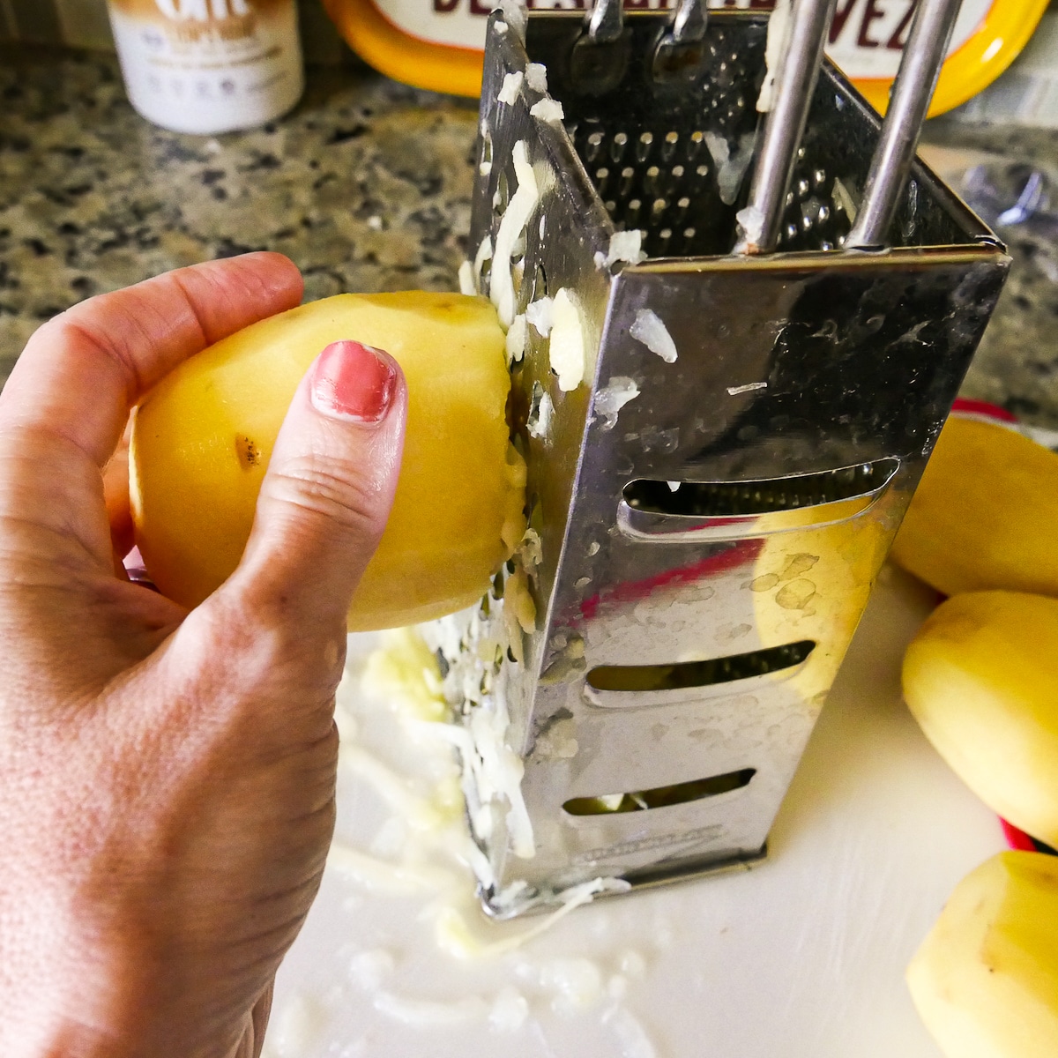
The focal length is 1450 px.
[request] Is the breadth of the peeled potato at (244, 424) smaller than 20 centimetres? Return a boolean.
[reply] true
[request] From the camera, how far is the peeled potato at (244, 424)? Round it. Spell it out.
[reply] thirty-one centimetres
